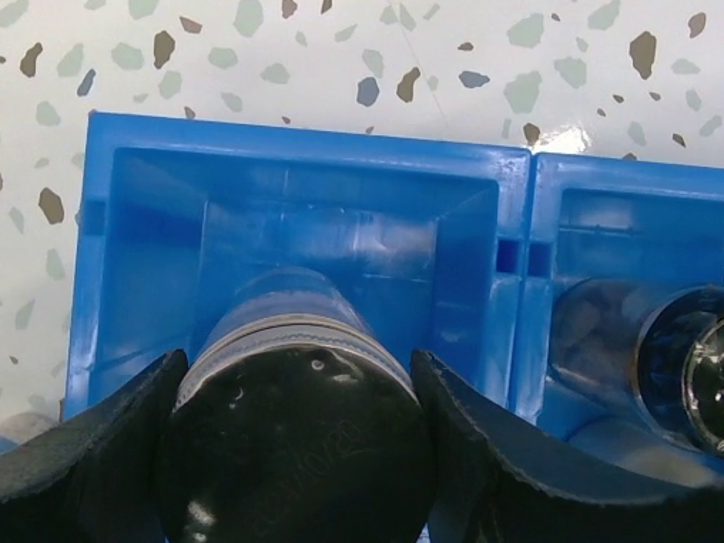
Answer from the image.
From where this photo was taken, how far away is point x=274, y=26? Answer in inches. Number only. 12
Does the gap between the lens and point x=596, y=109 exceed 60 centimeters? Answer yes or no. No.
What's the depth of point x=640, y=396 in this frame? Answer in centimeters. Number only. 21
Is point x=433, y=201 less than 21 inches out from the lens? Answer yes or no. Yes.
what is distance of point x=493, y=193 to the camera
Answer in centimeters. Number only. 19
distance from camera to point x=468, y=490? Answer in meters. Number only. 0.08
